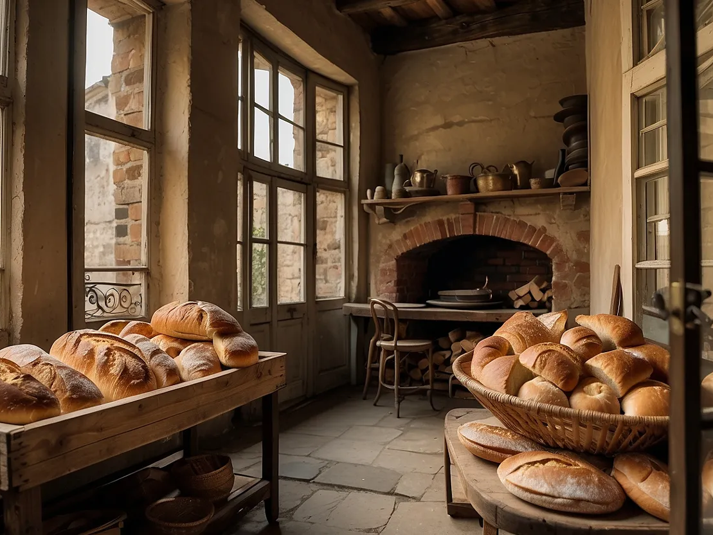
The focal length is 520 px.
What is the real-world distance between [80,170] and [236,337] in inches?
48.6

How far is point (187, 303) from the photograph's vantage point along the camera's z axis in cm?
235

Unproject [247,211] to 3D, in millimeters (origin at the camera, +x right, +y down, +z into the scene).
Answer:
(-852, -435, 4123)

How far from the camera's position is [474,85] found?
17.2 feet

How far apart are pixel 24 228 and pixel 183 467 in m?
1.27

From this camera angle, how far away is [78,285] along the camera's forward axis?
2.61 meters

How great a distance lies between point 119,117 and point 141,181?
387mm

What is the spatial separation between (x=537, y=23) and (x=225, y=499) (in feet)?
15.8

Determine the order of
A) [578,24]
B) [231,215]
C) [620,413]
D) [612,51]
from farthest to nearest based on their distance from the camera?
[578,24]
[231,215]
[612,51]
[620,413]

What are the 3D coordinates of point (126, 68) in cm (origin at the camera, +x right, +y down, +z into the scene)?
(-138, -120, 321)

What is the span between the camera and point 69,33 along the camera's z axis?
8.52 ft

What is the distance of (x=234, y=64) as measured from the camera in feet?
12.2

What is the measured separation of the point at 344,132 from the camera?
5.30 meters

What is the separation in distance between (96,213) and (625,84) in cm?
298

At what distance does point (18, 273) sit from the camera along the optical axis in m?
2.35

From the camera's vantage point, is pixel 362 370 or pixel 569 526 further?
pixel 362 370

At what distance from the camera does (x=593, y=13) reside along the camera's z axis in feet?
12.7

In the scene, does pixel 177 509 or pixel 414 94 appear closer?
pixel 177 509

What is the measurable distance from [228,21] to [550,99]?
10.0 ft

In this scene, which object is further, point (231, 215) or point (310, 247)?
point (310, 247)

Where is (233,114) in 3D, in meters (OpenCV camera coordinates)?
(-0.87, -1.08, 3.73)

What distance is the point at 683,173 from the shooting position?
1.00m

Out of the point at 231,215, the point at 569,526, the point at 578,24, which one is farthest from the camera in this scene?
the point at 578,24
